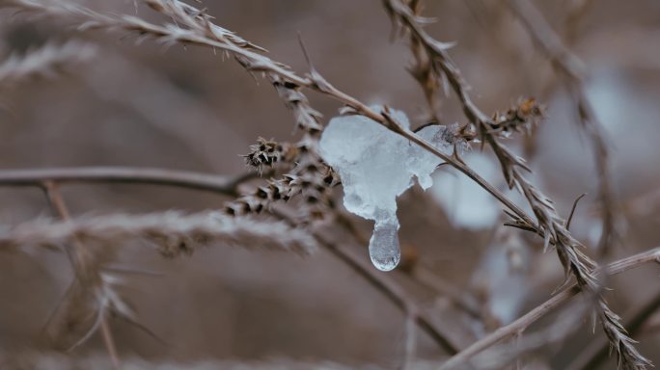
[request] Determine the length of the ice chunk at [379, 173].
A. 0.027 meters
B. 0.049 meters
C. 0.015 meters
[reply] A. 0.027 meters
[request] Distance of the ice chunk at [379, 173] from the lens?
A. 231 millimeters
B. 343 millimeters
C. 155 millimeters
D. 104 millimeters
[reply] C. 155 millimeters
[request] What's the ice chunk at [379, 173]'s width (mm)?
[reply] 18 millimeters
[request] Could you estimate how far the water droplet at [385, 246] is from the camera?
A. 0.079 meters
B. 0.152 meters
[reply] B. 0.152 meters
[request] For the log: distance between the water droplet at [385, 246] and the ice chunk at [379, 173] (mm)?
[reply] 12 millimeters
